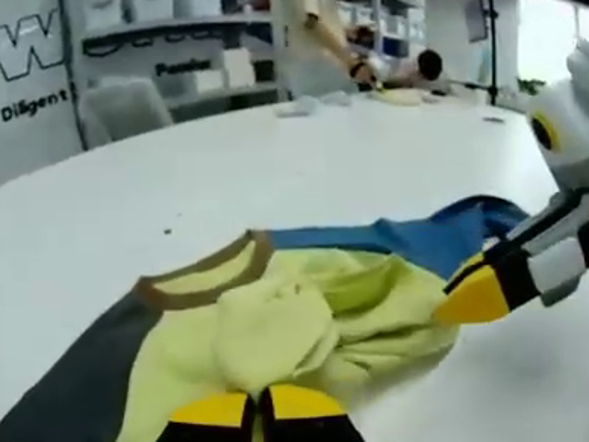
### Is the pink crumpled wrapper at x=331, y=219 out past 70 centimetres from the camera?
no pink crumpled wrapper visible

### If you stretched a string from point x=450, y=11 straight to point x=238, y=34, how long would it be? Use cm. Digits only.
391

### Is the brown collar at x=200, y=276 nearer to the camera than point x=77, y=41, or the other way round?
brown collar at x=200, y=276

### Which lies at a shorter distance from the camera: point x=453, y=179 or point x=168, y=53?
point x=453, y=179

